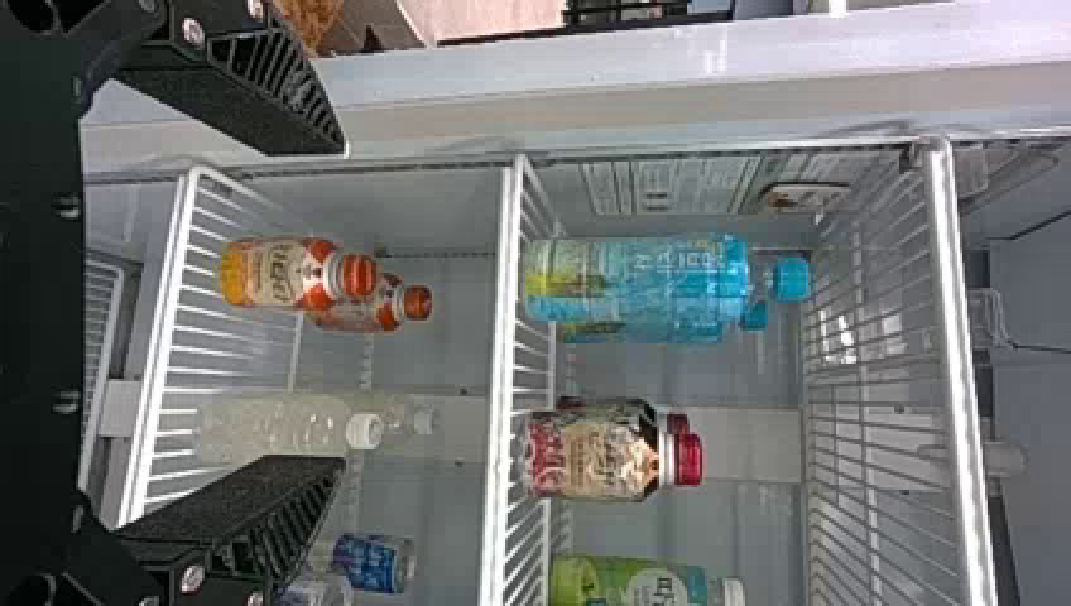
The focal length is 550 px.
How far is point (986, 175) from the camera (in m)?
0.348
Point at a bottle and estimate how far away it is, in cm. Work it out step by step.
Pixel: (281, 271)
Edge pixels: (218, 273), (377, 273)
Size in pixels = 377 - 218 = 159 px
Actual size ≈ 13.3 cm
Depth = focal length × actual size / size in pixels = 550 × 13.3 / 159 = 46.0 cm
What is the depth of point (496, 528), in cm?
35.5
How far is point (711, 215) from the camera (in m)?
0.560
